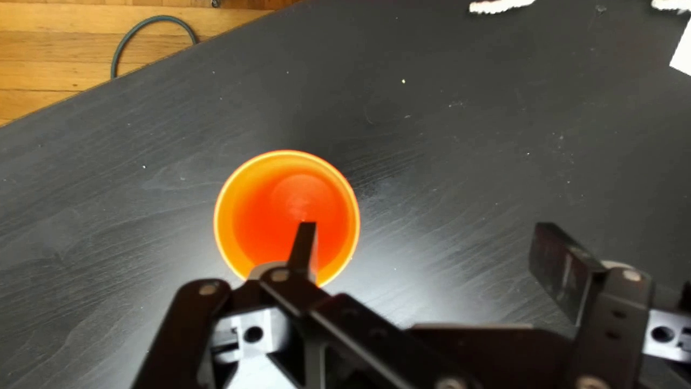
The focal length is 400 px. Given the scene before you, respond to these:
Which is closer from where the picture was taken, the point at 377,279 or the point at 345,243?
the point at 345,243

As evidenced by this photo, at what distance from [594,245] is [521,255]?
2.41 inches

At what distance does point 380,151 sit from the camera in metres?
0.312

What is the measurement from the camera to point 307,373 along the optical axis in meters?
0.099

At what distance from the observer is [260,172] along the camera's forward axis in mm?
239

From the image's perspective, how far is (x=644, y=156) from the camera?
12.66 inches

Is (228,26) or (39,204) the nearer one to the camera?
(39,204)

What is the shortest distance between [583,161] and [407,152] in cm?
14.4

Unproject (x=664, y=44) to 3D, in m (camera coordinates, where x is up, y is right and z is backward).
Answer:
(0.121, 0.252, -0.317)

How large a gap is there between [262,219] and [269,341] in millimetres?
159

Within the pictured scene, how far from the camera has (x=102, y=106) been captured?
0.299 meters

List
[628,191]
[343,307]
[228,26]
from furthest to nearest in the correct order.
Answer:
1. [228,26]
2. [628,191]
3. [343,307]

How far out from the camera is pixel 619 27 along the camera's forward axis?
0.314m

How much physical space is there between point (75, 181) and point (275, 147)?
0.154 metres

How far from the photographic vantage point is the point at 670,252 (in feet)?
1.076

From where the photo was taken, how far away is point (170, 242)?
1.012 ft

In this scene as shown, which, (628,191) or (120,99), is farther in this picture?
(628,191)

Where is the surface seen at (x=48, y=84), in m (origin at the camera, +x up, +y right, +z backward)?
(0.205, -0.550, -0.728)

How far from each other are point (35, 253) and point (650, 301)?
37.6 cm

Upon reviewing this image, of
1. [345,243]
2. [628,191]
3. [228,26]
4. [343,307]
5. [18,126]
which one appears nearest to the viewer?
[343,307]

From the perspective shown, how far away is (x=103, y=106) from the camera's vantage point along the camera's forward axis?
30.0 centimetres

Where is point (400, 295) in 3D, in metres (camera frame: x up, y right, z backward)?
(-0.080, 0.042, -0.320)

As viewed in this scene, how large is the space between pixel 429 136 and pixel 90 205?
26.7 cm
